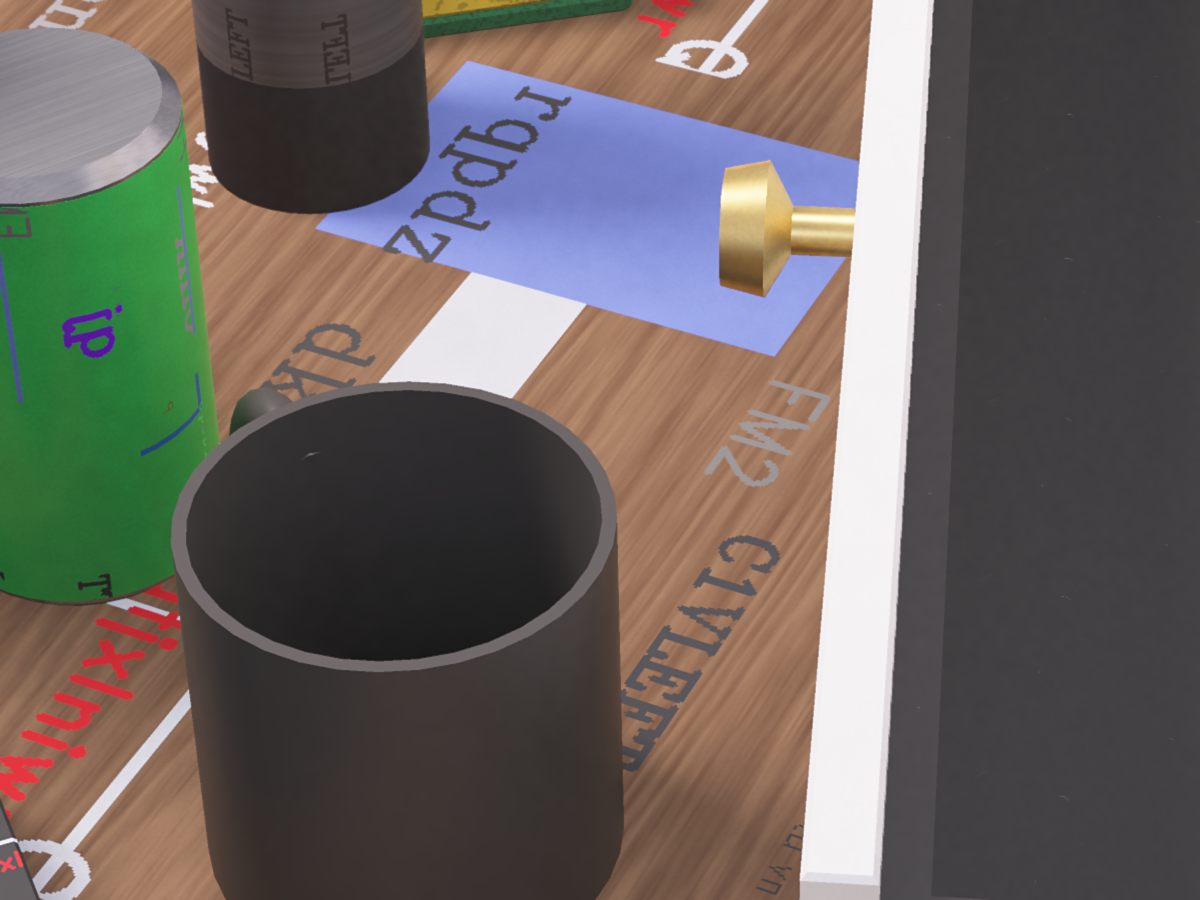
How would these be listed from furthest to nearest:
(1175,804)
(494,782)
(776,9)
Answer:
(776,9) → (494,782) → (1175,804)

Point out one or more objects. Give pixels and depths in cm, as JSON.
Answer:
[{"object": "mug", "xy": [396, 576], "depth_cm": 82.7}]

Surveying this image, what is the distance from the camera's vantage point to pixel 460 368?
0.94m

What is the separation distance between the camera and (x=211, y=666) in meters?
0.75

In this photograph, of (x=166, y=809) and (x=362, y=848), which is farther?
(x=166, y=809)

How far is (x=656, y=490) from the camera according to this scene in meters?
0.90

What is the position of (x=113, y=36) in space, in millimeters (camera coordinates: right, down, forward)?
(-137, -117, 1061)

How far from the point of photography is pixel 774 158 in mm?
1009

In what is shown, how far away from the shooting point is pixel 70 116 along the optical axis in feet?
2.67

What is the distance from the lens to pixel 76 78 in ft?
2.71

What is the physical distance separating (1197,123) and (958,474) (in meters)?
0.14

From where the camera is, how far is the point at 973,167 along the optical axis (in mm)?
836

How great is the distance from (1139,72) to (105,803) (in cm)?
28.7

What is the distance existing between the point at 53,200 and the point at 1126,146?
238mm

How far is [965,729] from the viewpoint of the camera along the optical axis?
0.70m

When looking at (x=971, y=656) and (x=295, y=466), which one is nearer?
(x=971, y=656)

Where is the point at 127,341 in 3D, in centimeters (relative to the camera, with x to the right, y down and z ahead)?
(-10.4, -2.4, 82.8)

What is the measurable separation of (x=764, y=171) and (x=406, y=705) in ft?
0.42
